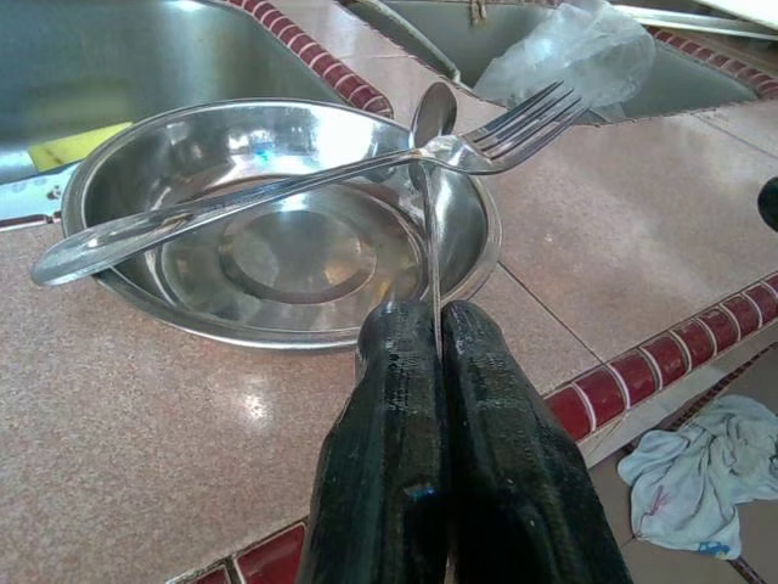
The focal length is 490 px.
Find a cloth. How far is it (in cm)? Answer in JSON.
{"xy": [699, 469], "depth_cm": 96.8}
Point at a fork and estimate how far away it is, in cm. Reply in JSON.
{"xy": [536, 114], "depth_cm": 18.9}
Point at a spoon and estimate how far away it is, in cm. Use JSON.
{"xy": [433, 112], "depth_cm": 18.4}
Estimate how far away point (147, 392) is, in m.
0.144
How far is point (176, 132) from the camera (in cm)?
19.9
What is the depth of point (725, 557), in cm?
91.6
